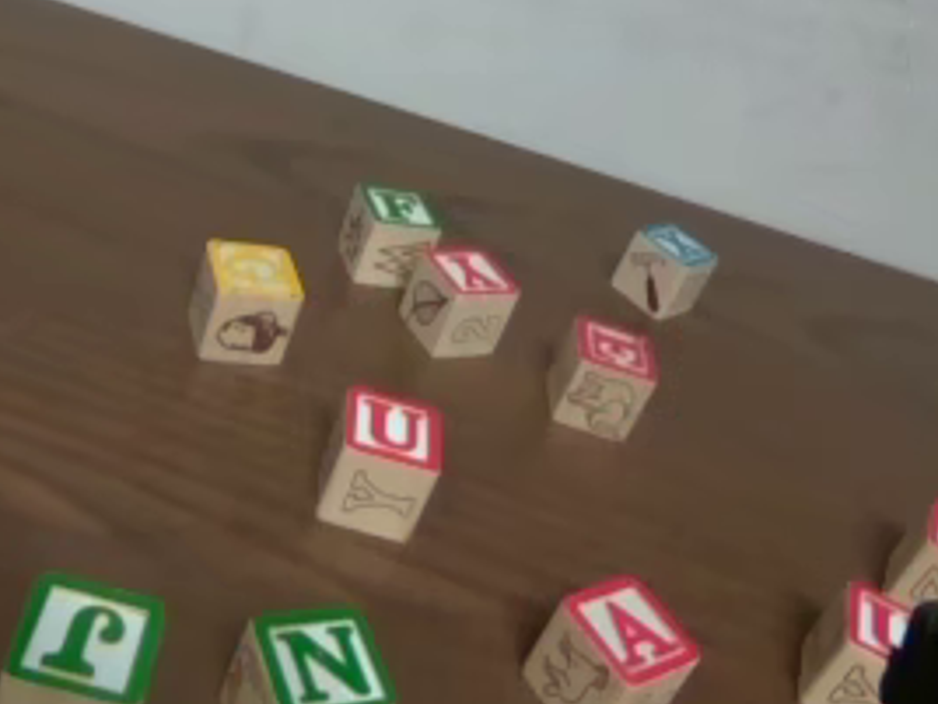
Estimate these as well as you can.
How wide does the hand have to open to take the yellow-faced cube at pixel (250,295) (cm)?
3.6 cm.
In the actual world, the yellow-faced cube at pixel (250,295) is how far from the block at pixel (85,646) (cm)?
15.6 cm.
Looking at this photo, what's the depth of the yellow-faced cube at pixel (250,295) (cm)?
38.5 cm.
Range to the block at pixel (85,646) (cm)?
25.0 cm.
